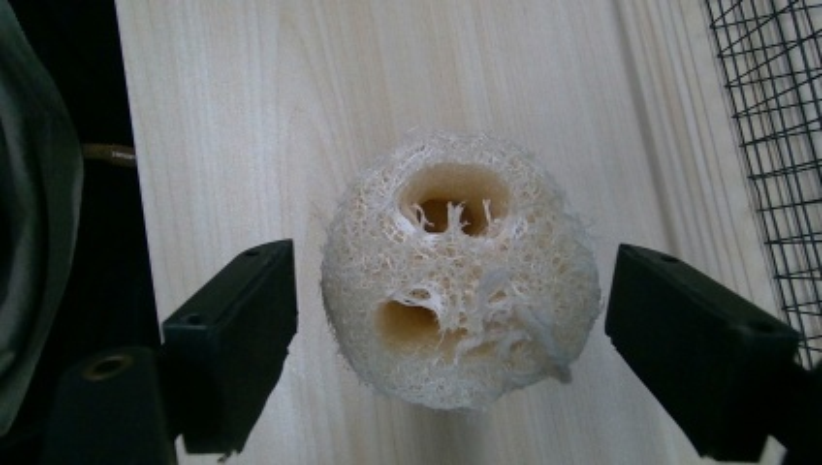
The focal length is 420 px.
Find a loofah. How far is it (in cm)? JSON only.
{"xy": [460, 272], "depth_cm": 9.0}
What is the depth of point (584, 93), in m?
0.175
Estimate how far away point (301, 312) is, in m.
0.168
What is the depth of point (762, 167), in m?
0.172
